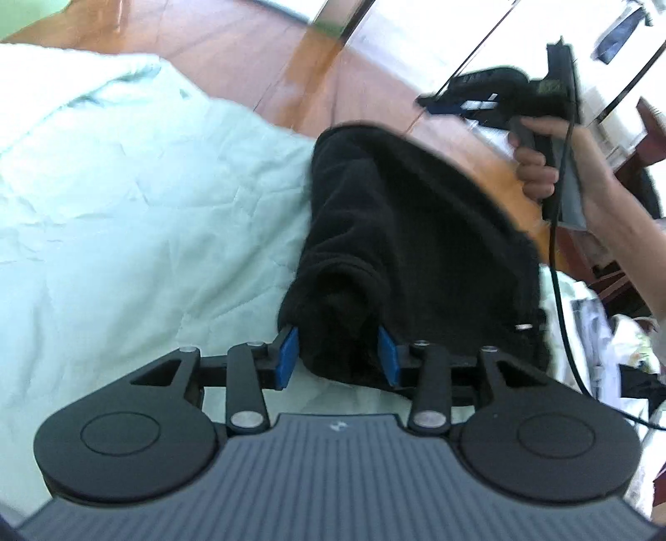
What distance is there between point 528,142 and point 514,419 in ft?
0.755

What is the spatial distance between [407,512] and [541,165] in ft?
0.856

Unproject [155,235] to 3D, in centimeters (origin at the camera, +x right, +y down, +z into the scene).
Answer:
(-14.5, -3.2, 21.5)

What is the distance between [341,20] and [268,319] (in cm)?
130.5

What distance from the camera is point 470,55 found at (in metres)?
0.966

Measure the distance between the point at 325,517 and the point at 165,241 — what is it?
0.233m

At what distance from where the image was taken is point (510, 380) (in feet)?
0.261

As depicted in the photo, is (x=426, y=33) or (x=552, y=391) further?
(x=426, y=33)

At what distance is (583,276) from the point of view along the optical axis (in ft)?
3.229

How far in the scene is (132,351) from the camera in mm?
167

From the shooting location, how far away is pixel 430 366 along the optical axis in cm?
8.7

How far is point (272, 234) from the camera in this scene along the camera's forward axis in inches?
11.13

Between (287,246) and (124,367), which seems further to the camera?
(287,246)

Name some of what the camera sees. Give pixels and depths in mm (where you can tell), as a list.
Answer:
- pale green quilt [145, 216]: 218 mm
- black fleece garment [416, 249]

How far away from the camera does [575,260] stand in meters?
1.037

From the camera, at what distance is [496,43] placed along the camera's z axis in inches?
35.13

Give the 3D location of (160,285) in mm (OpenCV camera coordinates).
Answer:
(-130, 7, 201)

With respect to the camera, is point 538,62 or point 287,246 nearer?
point 287,246
